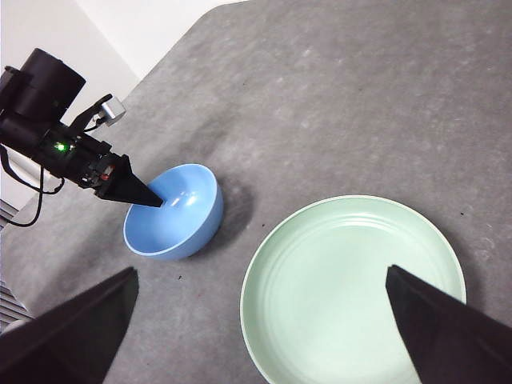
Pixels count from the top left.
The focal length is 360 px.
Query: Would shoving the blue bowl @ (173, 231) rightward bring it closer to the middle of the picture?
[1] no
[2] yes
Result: [2] yes
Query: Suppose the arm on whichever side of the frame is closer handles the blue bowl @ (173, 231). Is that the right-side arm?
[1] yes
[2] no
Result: [2] no
